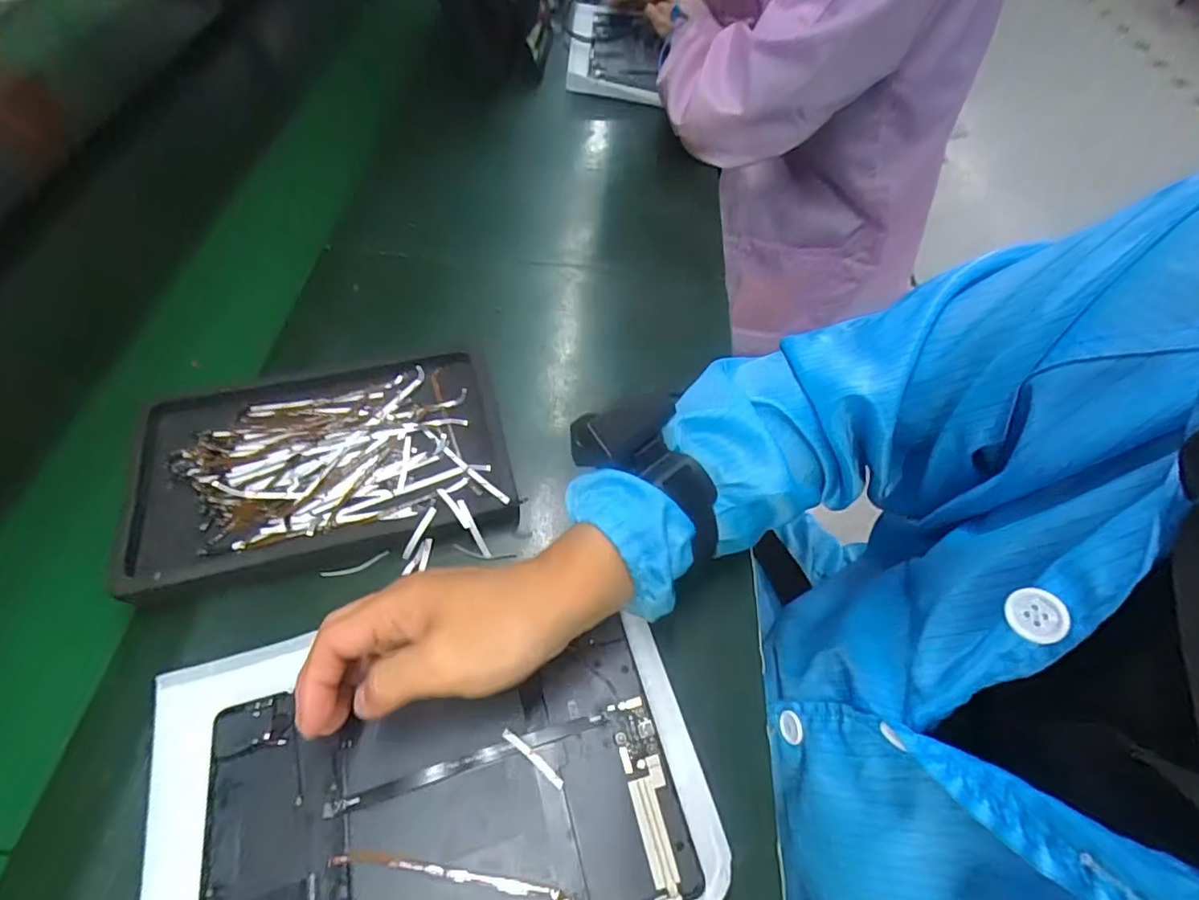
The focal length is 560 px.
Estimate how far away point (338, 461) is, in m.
0.38
